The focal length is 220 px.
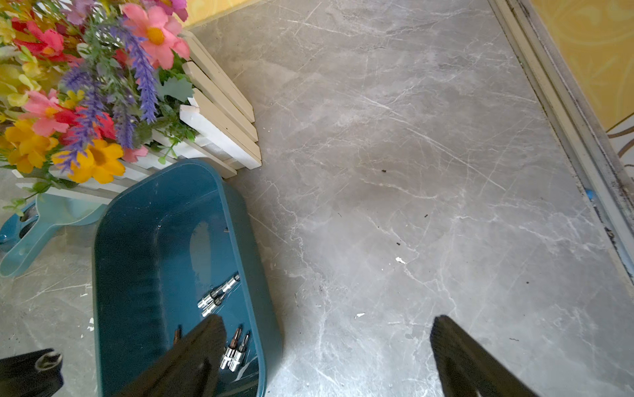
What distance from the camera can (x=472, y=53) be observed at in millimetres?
274

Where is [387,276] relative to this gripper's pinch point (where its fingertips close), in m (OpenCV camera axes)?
(0.067, 0.026, 0.143)

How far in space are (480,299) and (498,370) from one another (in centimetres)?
18.7

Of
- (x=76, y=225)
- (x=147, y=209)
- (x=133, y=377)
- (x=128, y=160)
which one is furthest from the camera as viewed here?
(x=76, y=225)

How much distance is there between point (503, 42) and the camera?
26.9cm

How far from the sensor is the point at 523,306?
207mm

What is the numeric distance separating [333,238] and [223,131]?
159 millimetres

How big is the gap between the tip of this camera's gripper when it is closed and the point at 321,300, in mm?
160

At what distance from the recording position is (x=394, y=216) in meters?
0.25

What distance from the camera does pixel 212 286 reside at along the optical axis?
10.79 inches

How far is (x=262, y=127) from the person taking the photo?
316mm

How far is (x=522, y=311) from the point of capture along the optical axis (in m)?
0.21

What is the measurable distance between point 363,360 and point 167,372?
207 mm

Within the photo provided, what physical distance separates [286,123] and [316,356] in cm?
26.6

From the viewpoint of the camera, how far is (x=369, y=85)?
0.29 meters

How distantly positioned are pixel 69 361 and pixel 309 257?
1.151 ft

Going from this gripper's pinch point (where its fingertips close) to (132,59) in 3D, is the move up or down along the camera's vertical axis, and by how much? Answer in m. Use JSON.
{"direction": "up", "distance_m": 0.124}

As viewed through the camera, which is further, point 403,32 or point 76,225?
point 76,225

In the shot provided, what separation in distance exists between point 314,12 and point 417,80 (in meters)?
0.20

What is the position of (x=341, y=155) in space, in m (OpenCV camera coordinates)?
(0.022, -0.051, 0.281)

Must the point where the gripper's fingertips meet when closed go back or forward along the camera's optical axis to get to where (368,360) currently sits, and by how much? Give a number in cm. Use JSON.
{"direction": "forward", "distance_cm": 12.9}

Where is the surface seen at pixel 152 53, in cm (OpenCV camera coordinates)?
(-10.2, -8.1, 13.2)

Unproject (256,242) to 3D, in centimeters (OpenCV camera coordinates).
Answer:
(-8.4, 5.0, 27.7)

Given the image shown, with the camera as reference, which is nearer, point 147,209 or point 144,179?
point 144,179

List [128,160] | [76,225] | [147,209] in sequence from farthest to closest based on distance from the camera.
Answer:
[76,225] > [147,209] > [128,160]

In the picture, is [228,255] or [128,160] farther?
[228,255]

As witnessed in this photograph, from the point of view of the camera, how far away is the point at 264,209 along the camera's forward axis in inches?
11.26
